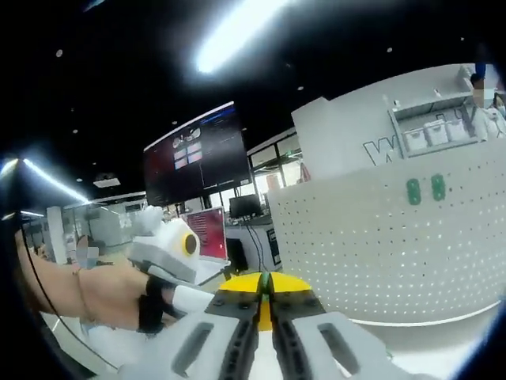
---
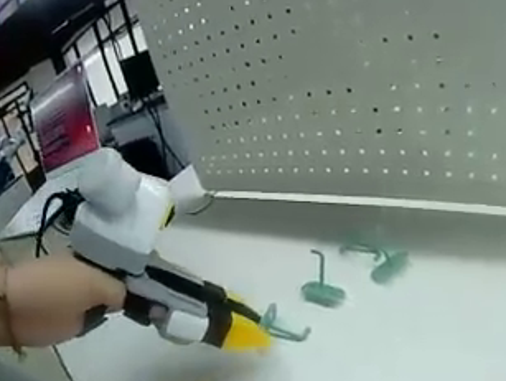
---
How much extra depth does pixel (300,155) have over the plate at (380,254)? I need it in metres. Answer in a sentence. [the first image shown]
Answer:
My estimate is 3.54m.
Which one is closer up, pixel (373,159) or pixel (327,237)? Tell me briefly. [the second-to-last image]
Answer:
Pixel (327,237).
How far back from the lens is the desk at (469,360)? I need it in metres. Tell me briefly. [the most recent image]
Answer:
Estimated at 0.20m.
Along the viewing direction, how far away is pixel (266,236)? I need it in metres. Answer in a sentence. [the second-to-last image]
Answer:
It's 2.24m away.
